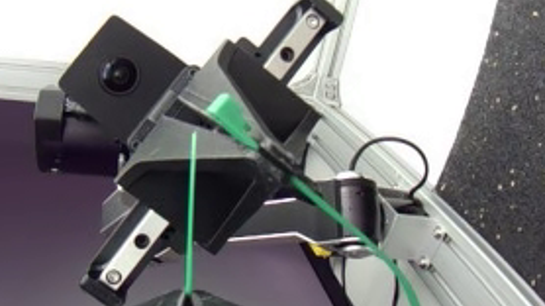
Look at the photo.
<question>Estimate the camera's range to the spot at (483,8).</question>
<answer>0.471 meters</answer>
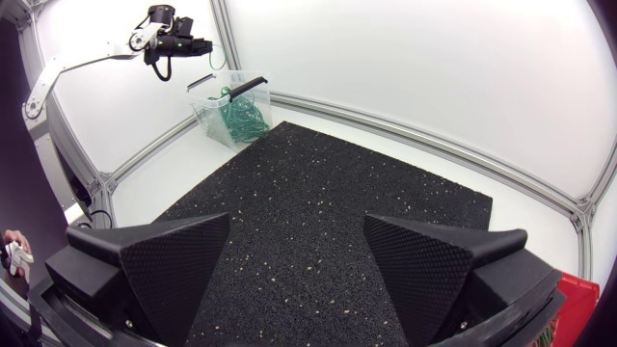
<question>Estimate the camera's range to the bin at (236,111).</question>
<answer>0.526 meters</answer>
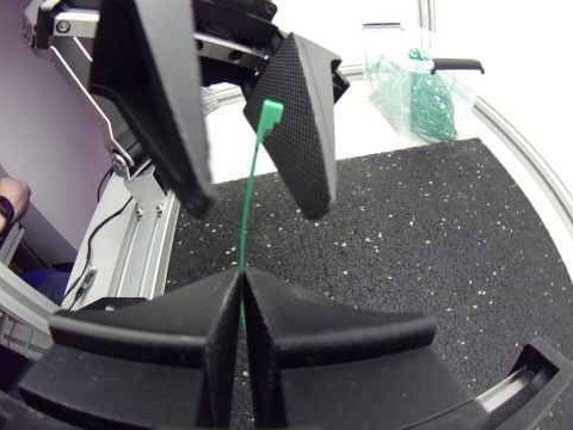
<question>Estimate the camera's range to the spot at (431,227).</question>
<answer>0.333 meters</answer>
